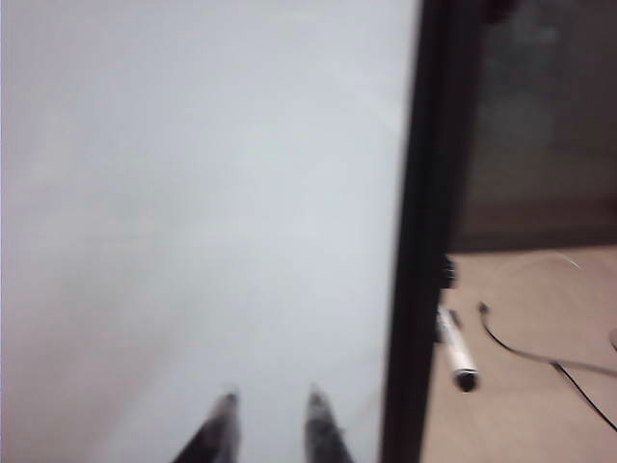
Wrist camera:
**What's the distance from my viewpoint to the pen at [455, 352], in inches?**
12.7in

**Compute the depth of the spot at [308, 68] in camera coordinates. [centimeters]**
27.3cm

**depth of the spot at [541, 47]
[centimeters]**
177.8cm

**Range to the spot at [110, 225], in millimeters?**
312mm

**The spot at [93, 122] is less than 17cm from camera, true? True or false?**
False

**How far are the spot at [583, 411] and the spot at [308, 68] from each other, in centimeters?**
148.4cm

